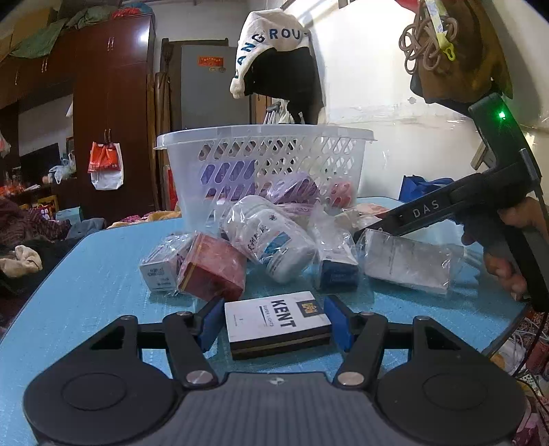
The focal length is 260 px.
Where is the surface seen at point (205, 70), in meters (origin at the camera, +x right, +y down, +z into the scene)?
(-0.725, -1.809, 2.152)

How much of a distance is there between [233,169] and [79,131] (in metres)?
2.441

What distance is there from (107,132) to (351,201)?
7.800ft

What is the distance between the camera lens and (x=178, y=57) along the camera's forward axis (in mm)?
2039

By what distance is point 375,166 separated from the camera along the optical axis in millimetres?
1001

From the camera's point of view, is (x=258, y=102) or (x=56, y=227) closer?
(x=56, y=227)

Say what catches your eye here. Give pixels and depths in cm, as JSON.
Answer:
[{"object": "KENT pack", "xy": [276, 323], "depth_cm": 13.2}, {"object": "small white carton", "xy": [159, 266], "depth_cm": 17.8}, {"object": "red box", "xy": [213, 268], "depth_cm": 16.1}, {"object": "white perforated basket", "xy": [264, 161], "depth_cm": 27.6}, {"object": "flat wrapped packet", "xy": [408, 260], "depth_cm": 17.8}, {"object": "blue counter", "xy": [85, 284], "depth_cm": 20.6}]

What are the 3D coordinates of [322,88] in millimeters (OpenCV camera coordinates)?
(269, -876, 1233)

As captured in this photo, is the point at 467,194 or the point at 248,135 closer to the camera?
the point at 467,194

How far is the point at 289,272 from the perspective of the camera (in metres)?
0.177

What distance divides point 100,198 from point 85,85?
1138 mm

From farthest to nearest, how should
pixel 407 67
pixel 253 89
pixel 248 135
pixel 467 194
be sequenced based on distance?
pixel 253 89
pixel 407 67
pixel 248 135
pixel 467 194

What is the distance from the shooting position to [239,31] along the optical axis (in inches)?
86.34

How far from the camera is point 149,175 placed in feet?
6.904

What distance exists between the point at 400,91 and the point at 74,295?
108.1 cm

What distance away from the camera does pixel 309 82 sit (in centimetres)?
123.5

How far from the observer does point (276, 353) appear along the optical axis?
0.132m

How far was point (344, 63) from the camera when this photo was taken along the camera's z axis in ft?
3.299
